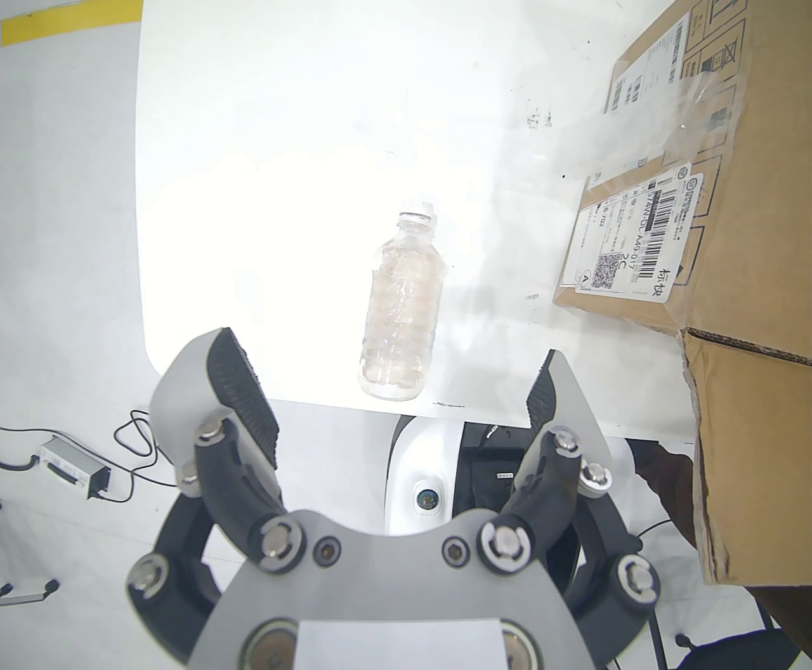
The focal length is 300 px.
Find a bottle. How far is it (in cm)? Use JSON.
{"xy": [407, 268], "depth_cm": 26.3}
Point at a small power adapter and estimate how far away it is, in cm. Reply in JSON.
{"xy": [74, 466], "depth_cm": 105.1}
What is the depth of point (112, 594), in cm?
125.7
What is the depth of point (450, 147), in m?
0.287
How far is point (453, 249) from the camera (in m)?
0.308
